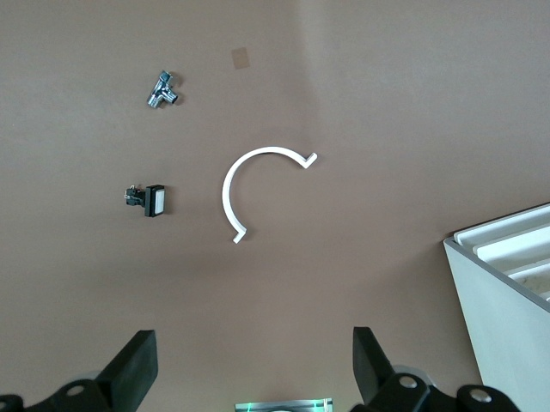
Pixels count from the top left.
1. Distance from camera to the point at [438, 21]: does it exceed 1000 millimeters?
No
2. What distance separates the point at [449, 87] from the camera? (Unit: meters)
0.520 meters
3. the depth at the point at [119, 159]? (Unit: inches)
22.1 inches
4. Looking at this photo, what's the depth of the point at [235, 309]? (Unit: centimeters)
61.4 centimeters
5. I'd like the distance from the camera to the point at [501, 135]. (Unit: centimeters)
53.2 centimeters
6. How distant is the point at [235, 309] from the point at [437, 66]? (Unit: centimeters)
53.1 centimeters
